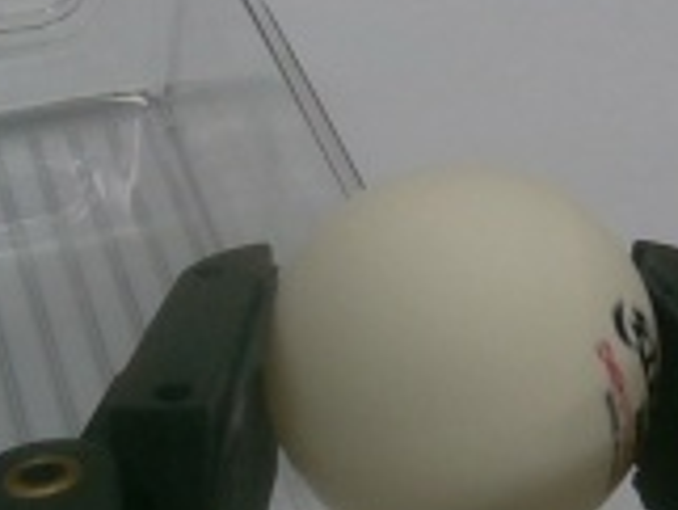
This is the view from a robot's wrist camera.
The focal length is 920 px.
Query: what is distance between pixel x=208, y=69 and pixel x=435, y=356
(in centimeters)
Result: 21.1
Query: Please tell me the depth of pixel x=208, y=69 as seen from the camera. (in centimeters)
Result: 26.5
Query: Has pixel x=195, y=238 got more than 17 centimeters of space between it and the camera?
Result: yes
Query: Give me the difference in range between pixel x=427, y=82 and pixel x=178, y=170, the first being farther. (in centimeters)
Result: 3.8
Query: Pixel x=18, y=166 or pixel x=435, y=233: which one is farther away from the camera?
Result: pixel x=18, y=166
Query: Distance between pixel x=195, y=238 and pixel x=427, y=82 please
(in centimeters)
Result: 9.4
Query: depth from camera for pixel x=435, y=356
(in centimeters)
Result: 6.8
